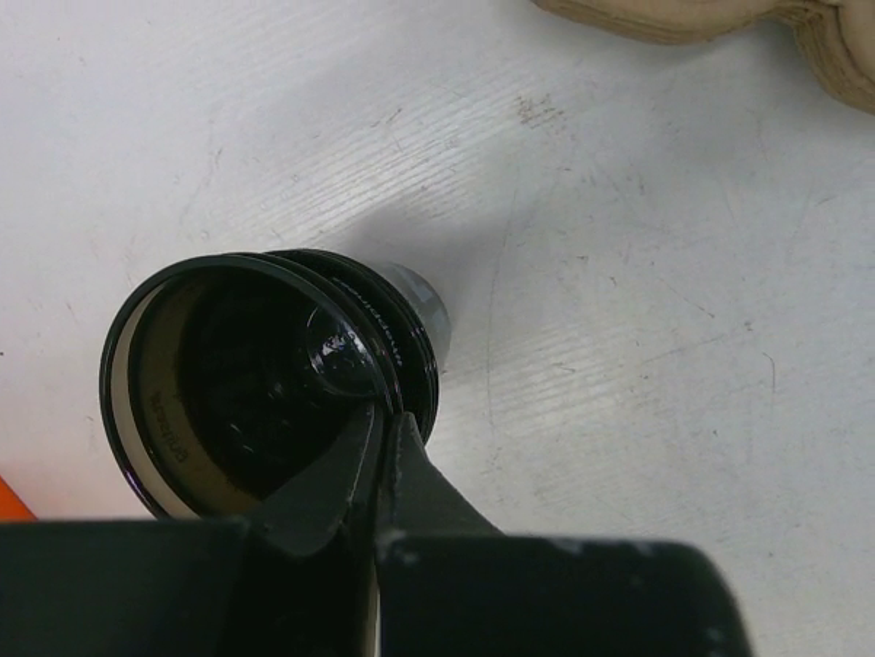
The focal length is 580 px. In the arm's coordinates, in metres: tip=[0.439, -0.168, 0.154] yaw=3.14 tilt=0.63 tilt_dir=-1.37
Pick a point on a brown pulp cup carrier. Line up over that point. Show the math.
Brown pulp cup carrier: pixel (834, 29)
Where the gripper would land: (402, 392)
Error right in the picture ≈ 0.124 m
Error up in the picture ≈ 0.106 m
Picture right, in the arm's axes = (cos(yaw), sin(yaw)) = (cos(3.14), sin(3.14)) = (-1.000, 0.002)
Picture up, in the arm's axes = (-sin(yaw), cos(yaw)) = (-0.002, -1.000)
Move = error right × picture right + error up × picture up = 0.124 × (-1.000, 0.002) + 0.106 × (-0.002, -1.000) = (-0.124, -0.106) m
New position = tip + move = (0.439, -0.168) + (-0.124, -0.106) = (0.315, -0.274) m
Distance to move = √((-0.124)² + (-0.106)²) = 0.163 m
Lined up before moving (within 0.02 m)? 0.163 ≥ 0.02, so no
